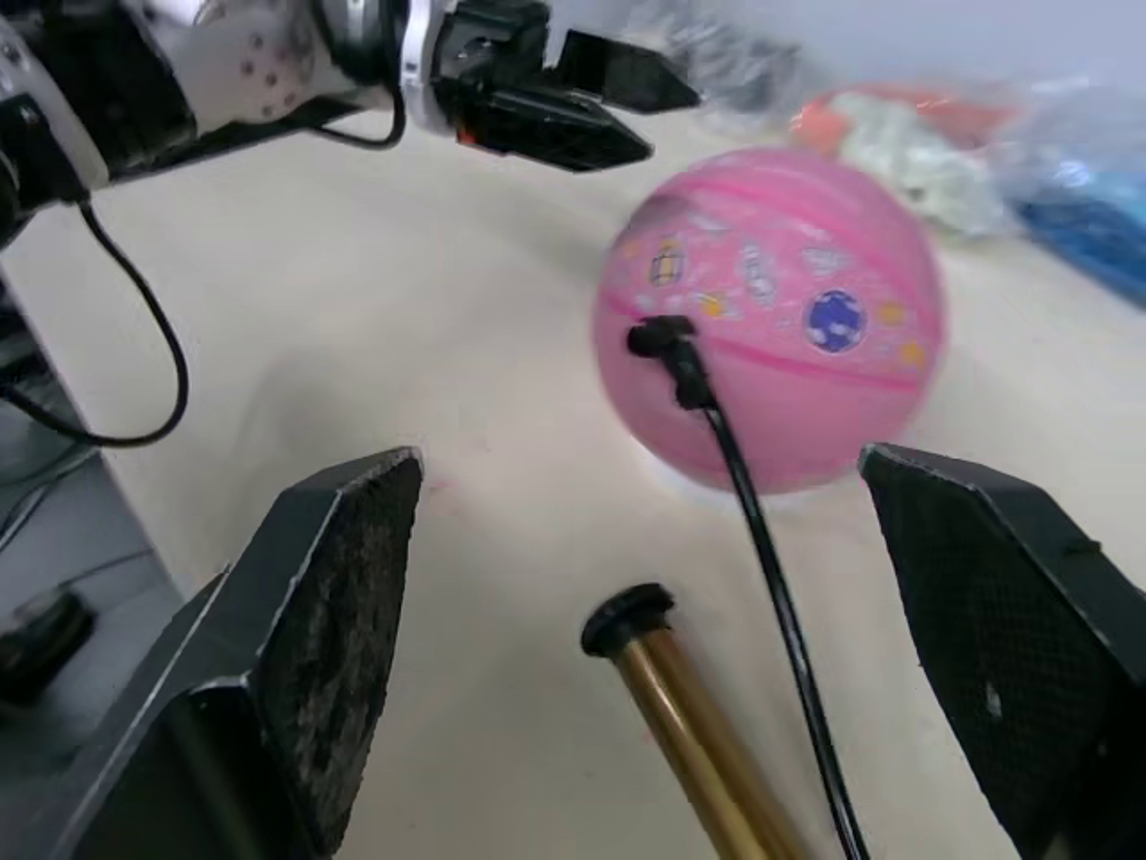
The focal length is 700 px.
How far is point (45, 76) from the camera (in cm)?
23.8
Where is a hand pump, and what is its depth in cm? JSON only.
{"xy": [690, 717], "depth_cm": 27.1}
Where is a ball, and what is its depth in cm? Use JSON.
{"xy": [788, 314], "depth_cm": 27.4}
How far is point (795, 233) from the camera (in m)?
0.277
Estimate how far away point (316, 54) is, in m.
0.298
